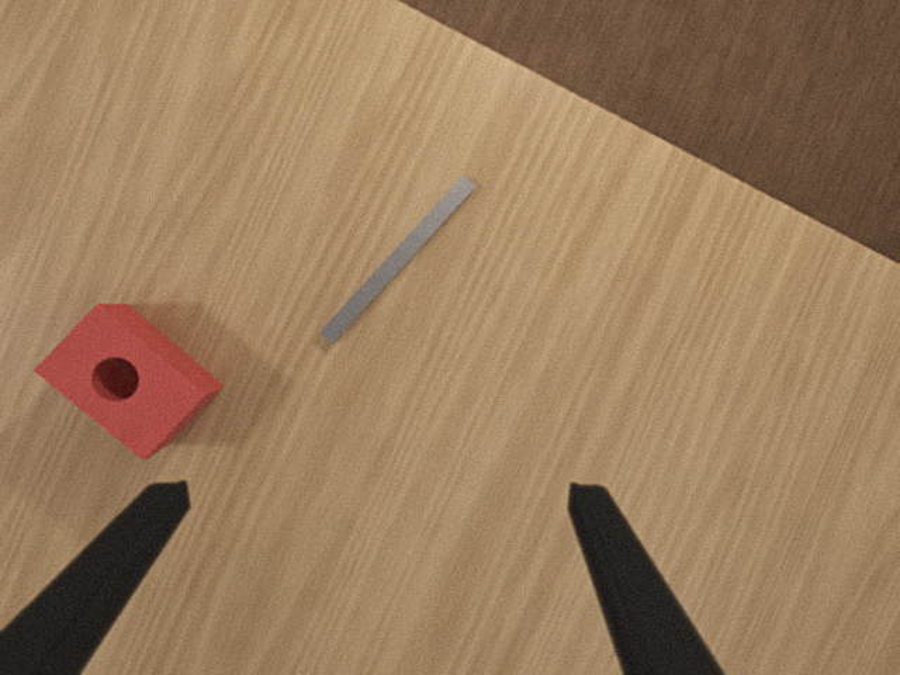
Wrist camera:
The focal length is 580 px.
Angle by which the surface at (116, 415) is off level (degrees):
0°
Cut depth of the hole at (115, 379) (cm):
2.8 centimeters
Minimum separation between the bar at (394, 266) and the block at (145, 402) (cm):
7.2 centimeters
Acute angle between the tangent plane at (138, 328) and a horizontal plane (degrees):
89°
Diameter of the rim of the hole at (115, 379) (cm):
2.6 centimeters
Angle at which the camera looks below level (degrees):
82°
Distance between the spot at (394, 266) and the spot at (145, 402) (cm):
17.1 centimeters
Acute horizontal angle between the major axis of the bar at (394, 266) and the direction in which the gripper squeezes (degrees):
48°
